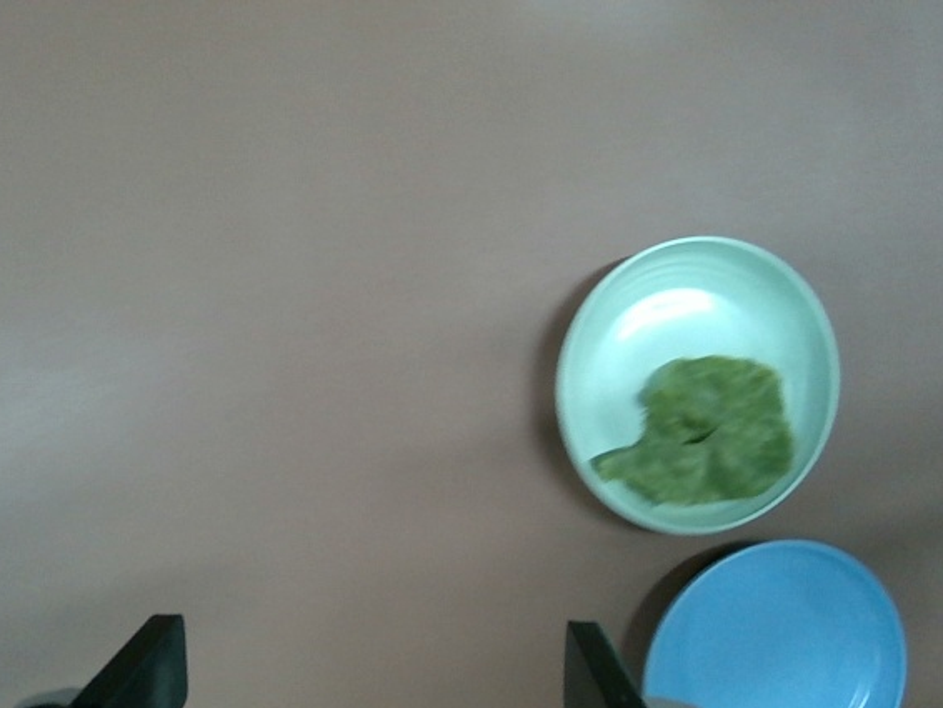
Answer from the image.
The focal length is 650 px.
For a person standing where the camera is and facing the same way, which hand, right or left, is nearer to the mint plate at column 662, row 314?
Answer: Right
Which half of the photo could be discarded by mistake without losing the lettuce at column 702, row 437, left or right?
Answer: Left
